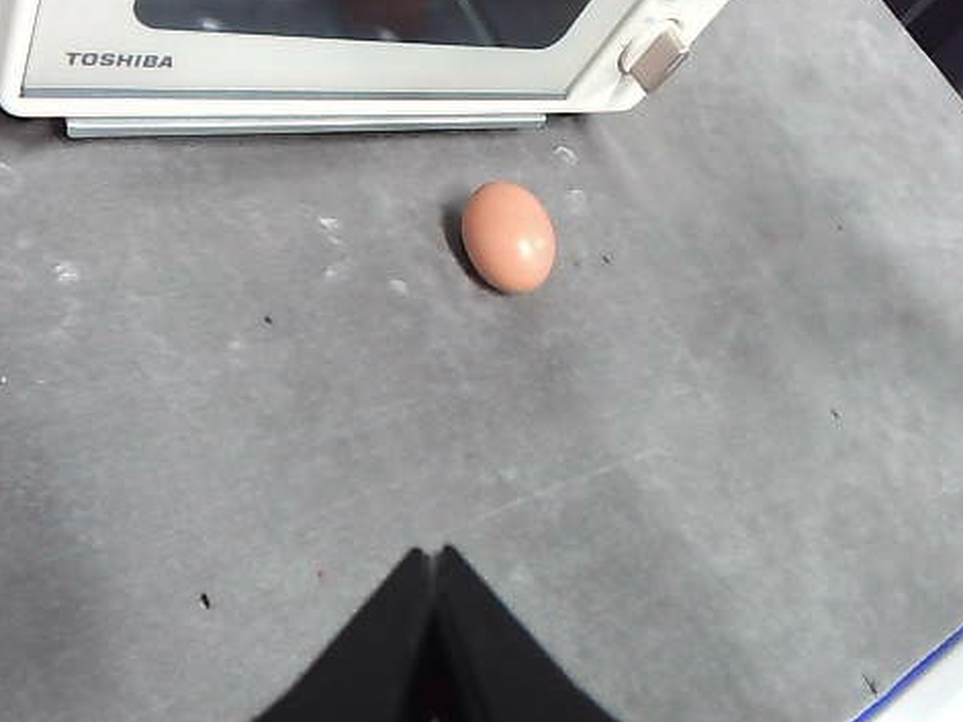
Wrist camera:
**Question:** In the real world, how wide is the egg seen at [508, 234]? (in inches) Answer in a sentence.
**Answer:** The true width of the egg seen at [508, 234] is 2 in.

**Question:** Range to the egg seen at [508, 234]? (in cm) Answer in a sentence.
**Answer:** The distance from the camera to the egg seen at [508, 234] is 45 cm.

